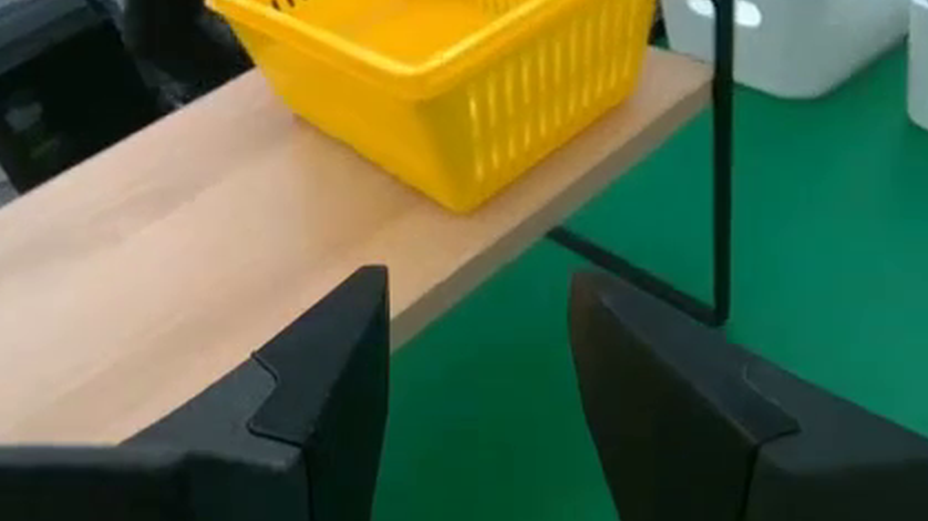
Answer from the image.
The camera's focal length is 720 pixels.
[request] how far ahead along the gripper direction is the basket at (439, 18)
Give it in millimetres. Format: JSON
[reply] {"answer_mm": 244}
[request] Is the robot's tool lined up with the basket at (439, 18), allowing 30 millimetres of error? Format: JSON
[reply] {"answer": true}
